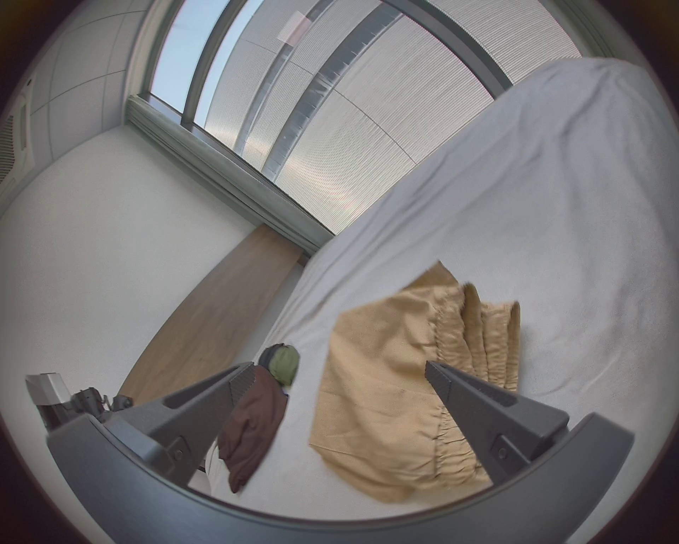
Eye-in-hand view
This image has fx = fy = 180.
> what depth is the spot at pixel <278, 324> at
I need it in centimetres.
86cm
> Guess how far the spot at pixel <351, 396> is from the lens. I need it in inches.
7in
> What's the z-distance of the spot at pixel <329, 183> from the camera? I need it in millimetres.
1122mm
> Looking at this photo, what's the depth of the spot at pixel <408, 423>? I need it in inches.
4in
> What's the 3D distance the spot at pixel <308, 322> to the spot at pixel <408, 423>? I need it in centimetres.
49cm
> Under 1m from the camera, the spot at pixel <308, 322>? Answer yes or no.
Yes
